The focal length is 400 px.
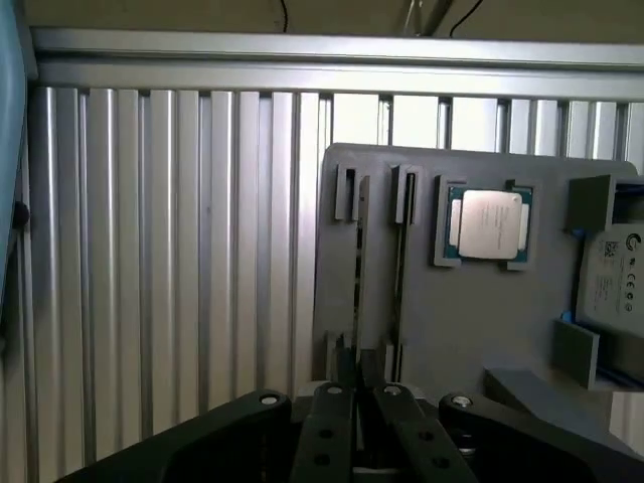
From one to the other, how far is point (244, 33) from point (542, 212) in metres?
0.229

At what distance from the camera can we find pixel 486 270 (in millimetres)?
260

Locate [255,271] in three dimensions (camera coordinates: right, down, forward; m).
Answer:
(-0.045, 0.017, 0.268)

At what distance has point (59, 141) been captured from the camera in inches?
10.39

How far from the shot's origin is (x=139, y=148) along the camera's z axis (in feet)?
0.872

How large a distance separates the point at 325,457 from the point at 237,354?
0.670 ft

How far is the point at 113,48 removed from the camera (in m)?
0.259

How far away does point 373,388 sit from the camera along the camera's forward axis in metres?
0.113

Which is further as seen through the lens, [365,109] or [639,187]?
[365,109]

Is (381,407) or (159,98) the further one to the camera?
(159,98)

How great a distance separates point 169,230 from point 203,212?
0.026 metres

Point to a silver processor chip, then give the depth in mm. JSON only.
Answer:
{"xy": [489, 222], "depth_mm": 244}

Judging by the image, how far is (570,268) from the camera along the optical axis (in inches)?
10.22

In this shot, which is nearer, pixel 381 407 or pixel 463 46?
pixel 381 407

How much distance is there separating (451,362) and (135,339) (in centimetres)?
21.5

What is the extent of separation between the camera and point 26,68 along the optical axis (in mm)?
227

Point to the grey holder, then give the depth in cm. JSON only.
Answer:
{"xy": [473, 322], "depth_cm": 26.2}

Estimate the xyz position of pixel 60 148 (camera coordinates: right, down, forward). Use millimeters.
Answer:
(-175, -66, 264)

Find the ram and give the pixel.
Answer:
(360,262)

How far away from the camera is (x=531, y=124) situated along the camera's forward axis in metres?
0.265
